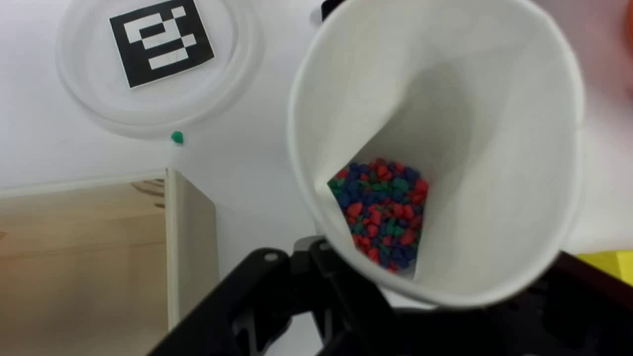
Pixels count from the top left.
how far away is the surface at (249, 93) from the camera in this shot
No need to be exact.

0.22 m.

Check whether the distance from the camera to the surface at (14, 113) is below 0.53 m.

Yes.

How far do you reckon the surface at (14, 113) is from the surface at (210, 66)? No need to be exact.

0.12 m.

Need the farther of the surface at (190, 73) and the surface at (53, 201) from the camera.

The surface at (190, 73).

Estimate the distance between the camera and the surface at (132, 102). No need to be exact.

0.22 m.

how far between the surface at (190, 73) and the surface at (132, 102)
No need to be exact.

0.04 m.

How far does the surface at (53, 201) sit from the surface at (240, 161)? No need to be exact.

0.09 m.

